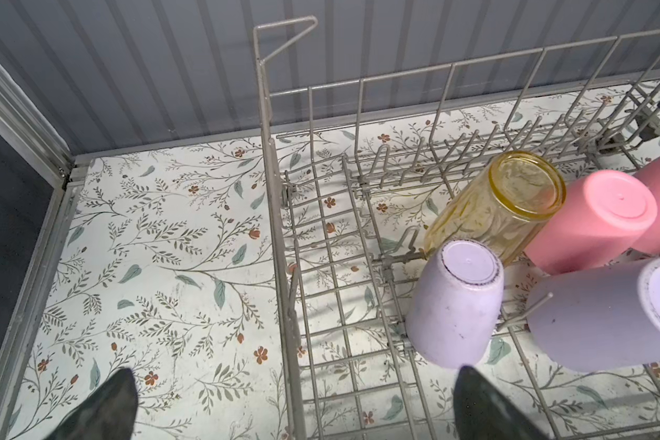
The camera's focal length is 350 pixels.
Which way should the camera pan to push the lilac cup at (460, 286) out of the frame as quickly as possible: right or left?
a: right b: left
b
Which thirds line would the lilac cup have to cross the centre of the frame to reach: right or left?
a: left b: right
a
